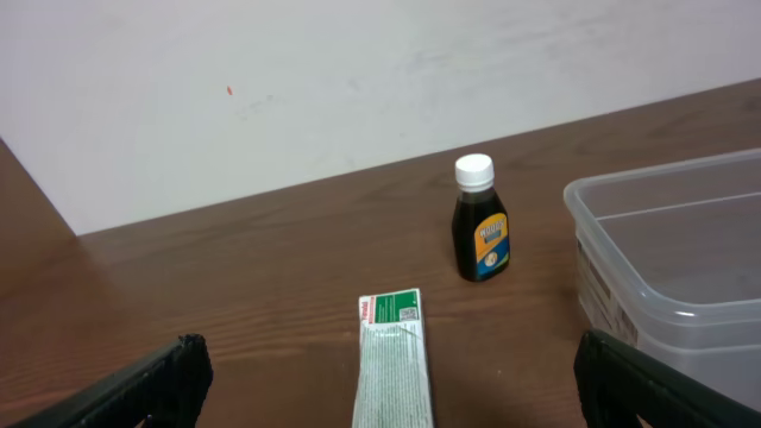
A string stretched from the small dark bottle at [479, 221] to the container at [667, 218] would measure 13.4 centimetres.
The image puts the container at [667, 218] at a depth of 28.0 centimetres.
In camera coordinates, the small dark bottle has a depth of 31.8 centimetres.
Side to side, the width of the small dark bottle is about 4.5 centimetres.
